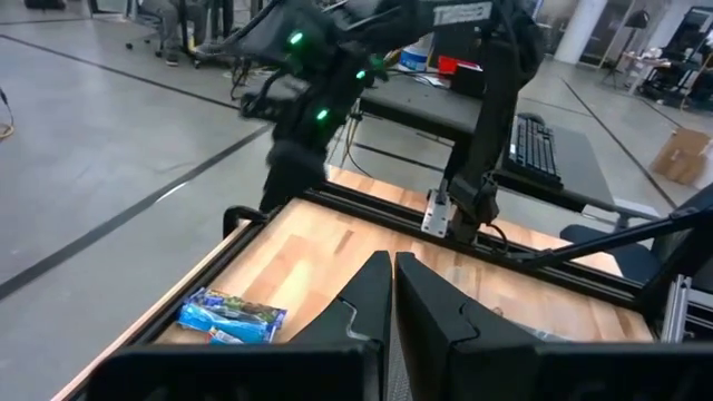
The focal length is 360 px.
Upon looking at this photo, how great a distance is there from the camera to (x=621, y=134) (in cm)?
427.0

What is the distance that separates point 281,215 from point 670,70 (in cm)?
655.8

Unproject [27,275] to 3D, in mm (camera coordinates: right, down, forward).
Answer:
(-1360, 293, 1461)

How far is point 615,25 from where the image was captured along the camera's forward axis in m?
5.102

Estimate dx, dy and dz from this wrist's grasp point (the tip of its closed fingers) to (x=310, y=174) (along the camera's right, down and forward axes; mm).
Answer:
(-59, -48, 249)

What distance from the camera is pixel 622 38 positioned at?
5.148 m

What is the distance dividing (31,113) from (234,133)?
1.351m

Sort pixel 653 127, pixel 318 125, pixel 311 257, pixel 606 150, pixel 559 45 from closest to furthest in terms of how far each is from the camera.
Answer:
pixel 318 125 → pixel 311 257 → pixel 606 150 → pixel 653 127 → pixel 559 45

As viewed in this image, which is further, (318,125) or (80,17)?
(80,17)

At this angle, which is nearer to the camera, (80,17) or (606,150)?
(606,150)

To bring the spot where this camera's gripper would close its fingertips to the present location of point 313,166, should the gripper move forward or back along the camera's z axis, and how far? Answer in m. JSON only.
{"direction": "forward", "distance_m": 0.245}

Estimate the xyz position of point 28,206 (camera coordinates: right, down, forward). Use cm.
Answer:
(-164.6, 1.3, 177.3)

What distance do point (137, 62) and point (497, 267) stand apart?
4170 millimetres

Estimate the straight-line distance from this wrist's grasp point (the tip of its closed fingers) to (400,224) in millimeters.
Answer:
645

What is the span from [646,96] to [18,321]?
7088 millimetres

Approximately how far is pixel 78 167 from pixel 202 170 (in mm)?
678

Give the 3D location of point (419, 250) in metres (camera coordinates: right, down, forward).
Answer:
(0.118, 0.091, 0.715)

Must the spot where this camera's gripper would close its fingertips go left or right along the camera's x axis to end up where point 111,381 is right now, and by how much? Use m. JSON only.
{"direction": "left", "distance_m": 0.035}

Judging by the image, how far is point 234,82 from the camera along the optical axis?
3602 mm

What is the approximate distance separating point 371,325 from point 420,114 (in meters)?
0.963

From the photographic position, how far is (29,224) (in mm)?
1687

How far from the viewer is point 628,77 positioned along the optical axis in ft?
17.410

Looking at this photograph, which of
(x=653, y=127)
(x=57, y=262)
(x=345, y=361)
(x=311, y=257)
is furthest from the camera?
(x=653, y=127)

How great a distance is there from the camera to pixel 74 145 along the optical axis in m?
2.269

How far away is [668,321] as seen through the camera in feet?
2.000

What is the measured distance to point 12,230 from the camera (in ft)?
5.376
